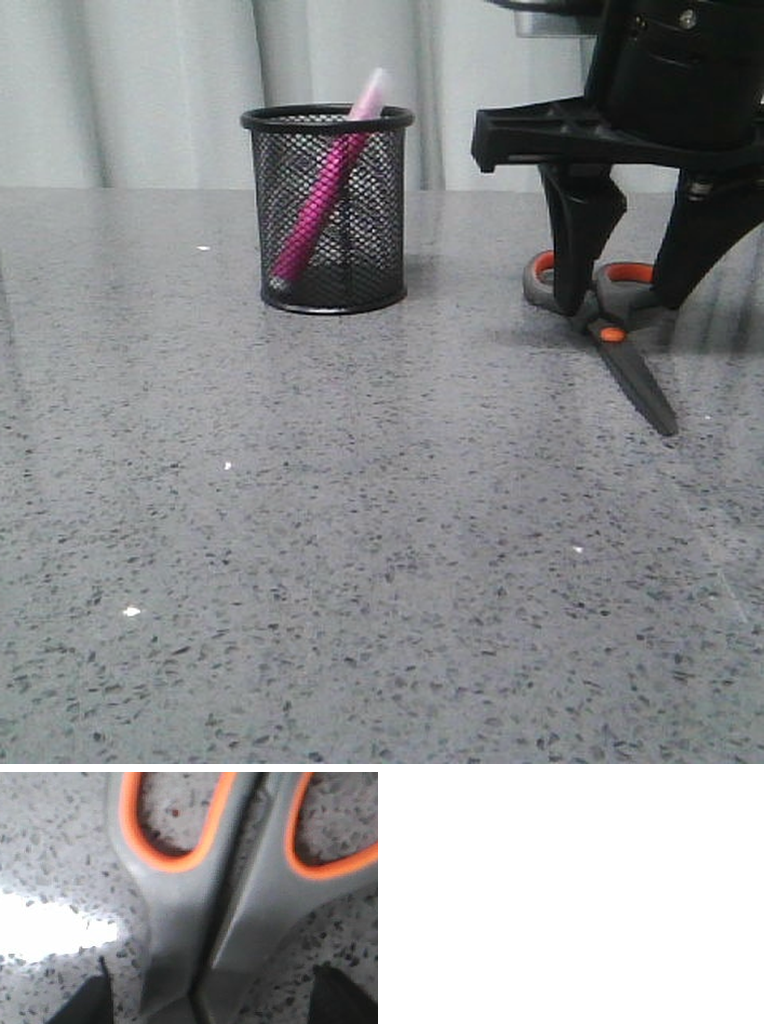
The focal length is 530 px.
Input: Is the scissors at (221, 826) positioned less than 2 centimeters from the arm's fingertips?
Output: no
